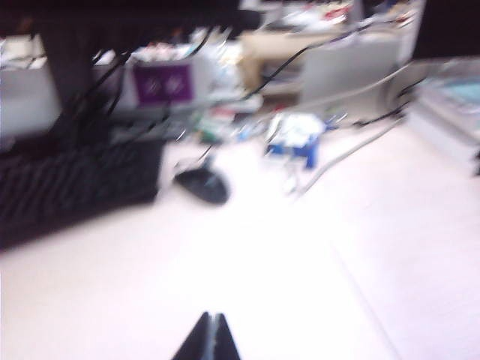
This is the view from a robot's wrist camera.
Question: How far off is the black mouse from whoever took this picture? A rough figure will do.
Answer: About 21 in

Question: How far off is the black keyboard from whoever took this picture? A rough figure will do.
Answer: About 20 in

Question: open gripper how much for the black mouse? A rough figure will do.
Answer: About 2 in

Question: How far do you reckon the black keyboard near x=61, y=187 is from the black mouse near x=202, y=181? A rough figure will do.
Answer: About 8 in

